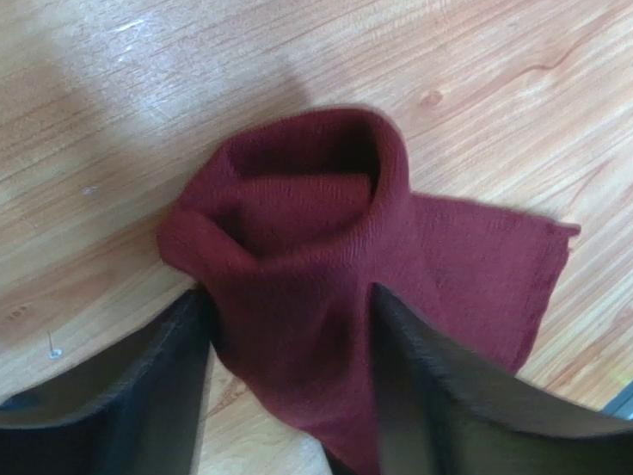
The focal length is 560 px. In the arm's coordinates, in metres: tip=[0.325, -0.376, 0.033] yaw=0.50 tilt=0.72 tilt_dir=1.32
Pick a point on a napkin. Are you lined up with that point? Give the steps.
Napkin: pixel (304, 245)
Spot straight below the gripper: (290, 296)
Gap right in the image ≈ 0.000 m
Gap up in the image ≈ 0.016 m
Image right, in the arm's axes = (cos(yaw), sin(yaw)) = (cos(0.50), sin(0.50)) = (0.878, 0.479)
Image up, in the arm's axes = (-sin(yaw), cos(yaw)) = (-0.479, 0.878)
Move = gap right × image right + gap up × image up = 0.000 × (0.878, 0.479) + 0.016 × (-0.479, 0.878) = (-0.008, 0.014) m
New position = tip + move = (0.325, -0.376) + (-0.008, 0.014) = (0.317, -0.362) m
Distance to move = √((-0.008)² + 0.014²) = 0.016 m
Lined up (within 0.02 m)? 0.016 < 0.02, so yes
